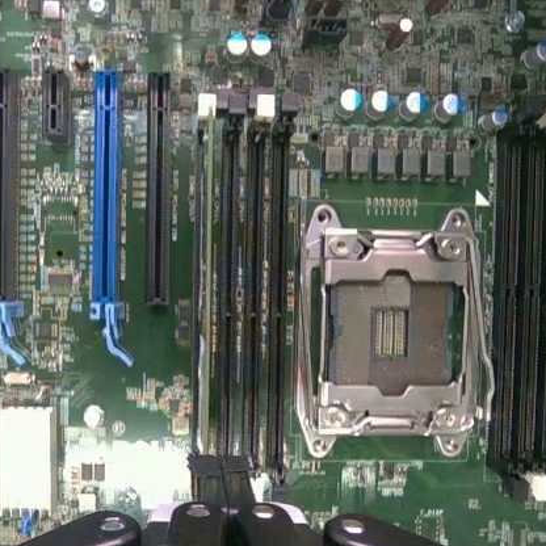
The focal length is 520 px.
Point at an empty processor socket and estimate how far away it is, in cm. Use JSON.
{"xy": [390, 331], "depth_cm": 21.3}
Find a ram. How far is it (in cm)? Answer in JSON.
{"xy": [202, 280], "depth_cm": 21.1}
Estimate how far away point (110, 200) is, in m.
0.20
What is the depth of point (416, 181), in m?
0.21
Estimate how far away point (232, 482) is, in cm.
13.3
